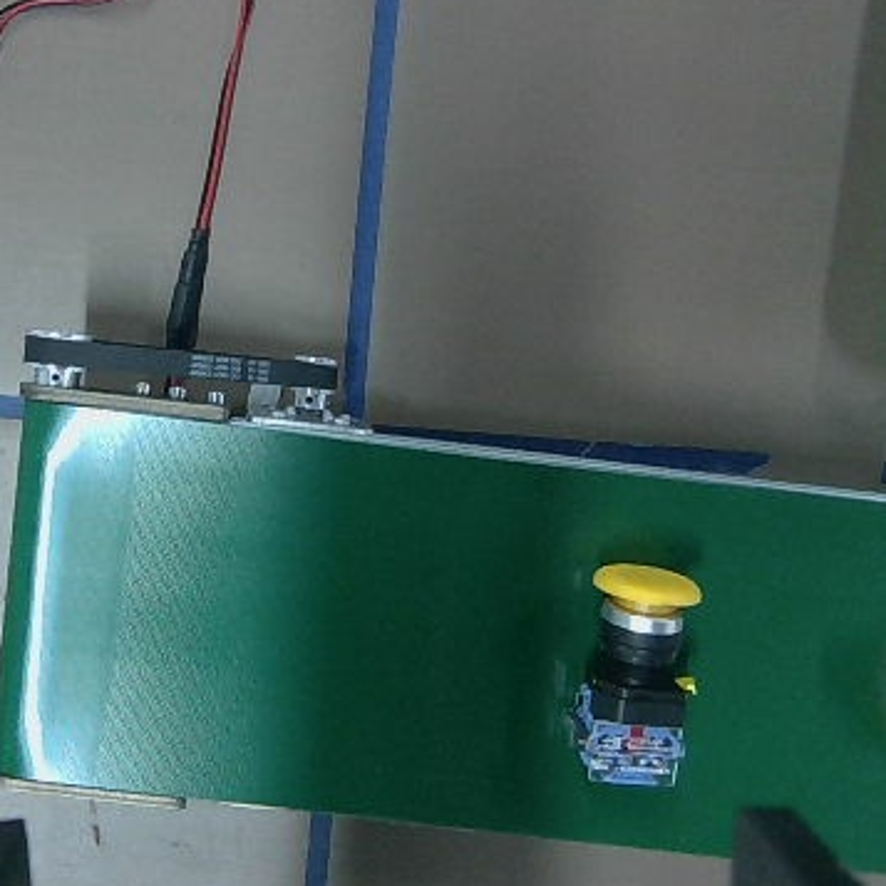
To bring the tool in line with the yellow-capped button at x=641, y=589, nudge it right.
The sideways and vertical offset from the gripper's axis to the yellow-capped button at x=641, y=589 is 11.9 centimeters to the right and 3.3 centimeters down.
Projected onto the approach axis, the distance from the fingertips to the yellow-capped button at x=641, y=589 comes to 26.7 centimeters.
